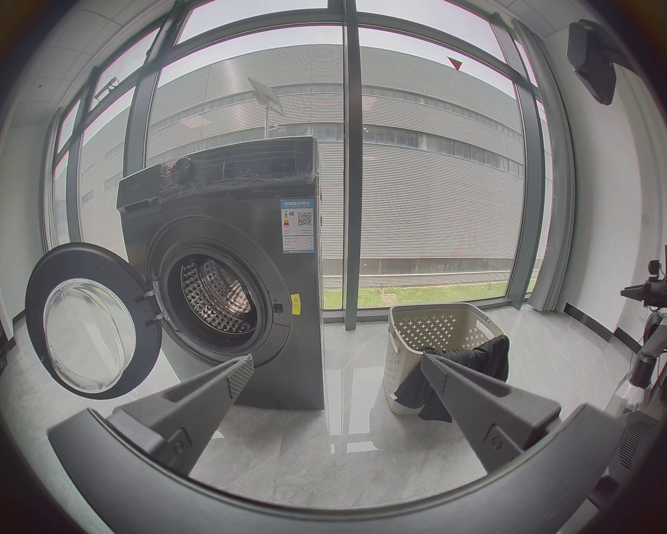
closer: point (465, 192) or point (263, 349) ... Point (263, 349).
point (313, 220) distance from point (263, 349) ... 37 cm.
direct distance point (273, 293)–point (455, 137) ... 132 cm.
depth at point (455, 137) ... 83 cm.
point (273, 293) distance from lens ... 40 cm.
